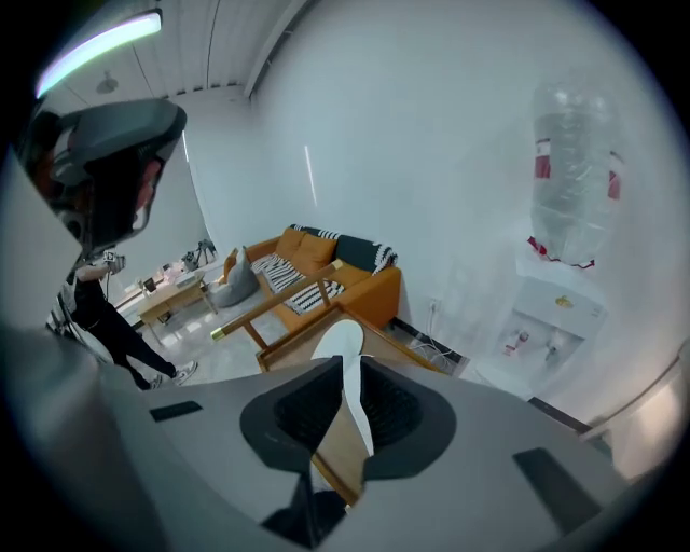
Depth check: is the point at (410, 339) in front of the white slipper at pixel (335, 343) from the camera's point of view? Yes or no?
No.

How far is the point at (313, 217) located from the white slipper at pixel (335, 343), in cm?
Approx. 140.4 centimeters.

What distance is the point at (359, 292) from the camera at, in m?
Approx. 0.805 meters.

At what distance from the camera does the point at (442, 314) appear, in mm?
Approx. 839 millimeters.

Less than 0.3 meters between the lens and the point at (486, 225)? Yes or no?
No.

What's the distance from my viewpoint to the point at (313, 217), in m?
Approx. 1.524 meters.

